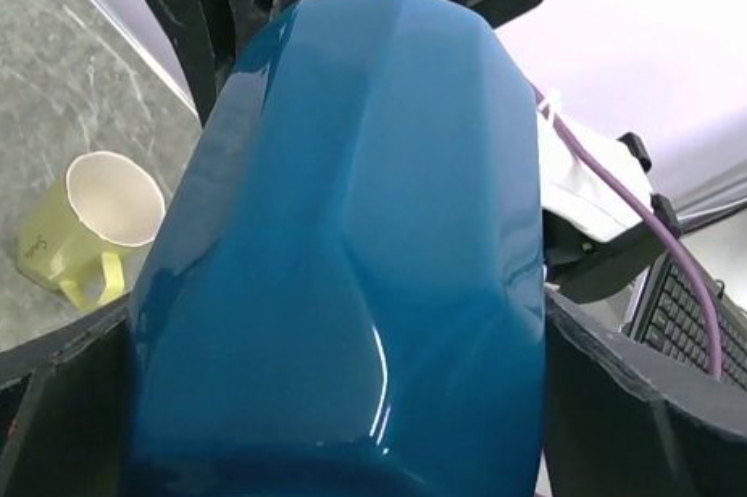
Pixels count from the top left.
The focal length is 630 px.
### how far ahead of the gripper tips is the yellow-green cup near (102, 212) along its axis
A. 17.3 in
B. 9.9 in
B

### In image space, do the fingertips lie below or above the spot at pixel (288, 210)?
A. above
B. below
B

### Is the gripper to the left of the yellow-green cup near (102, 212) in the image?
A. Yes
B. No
B

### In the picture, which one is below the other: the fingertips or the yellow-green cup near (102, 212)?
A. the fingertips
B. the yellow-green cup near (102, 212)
A

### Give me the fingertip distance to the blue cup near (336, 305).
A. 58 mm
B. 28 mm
A

